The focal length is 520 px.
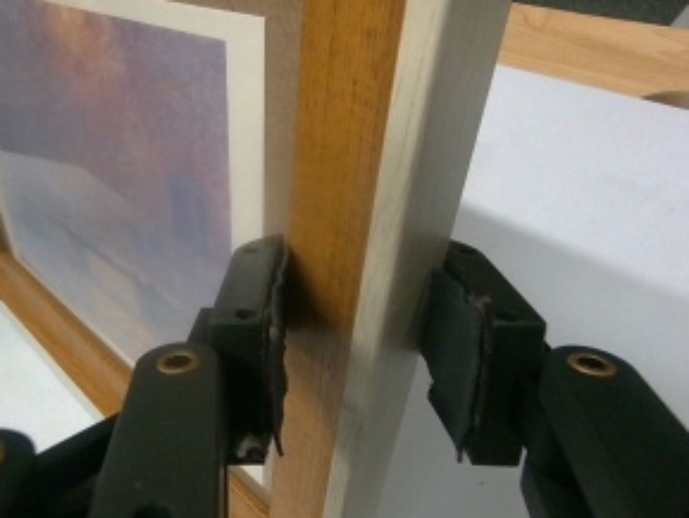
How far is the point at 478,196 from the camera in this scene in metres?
0.254

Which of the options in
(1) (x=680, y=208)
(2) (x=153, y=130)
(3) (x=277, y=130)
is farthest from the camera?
(1) (x=680, y=208)

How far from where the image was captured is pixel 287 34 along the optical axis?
8.9 centimetres

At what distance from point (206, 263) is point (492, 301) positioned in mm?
86

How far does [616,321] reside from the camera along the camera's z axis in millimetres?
205

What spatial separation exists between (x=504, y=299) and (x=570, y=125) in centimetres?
22.5

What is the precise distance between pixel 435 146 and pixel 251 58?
4.0 cm

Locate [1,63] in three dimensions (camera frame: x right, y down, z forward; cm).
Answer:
(-12.7, -7.2, 17.9)

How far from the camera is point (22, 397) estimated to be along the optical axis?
22.6 cm

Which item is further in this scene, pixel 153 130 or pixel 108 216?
pixel 108 216

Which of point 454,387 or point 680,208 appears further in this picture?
point 680,208

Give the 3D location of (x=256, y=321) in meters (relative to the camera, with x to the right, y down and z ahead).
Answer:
(-0.013, 0.009, 0.074)

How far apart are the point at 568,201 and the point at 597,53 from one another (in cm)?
15.2

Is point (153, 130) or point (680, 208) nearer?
point (153, 130)

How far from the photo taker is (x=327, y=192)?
0.280ft

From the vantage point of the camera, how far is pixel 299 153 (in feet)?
0.285

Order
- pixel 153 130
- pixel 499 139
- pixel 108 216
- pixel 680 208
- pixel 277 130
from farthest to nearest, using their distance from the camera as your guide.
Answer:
pixel 499 139 → pixel 680 208 → pixel 108 216 → pixel 153 130 → pixel 277 130

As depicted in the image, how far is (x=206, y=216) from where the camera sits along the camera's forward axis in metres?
0.131

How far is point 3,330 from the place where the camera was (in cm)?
25.3

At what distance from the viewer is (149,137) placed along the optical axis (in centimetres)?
13.5

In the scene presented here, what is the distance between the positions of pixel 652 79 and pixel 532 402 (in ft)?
1.017

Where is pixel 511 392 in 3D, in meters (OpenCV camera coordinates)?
(0.025, 0.020, 0.079)

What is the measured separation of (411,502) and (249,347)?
12.8 centimetres
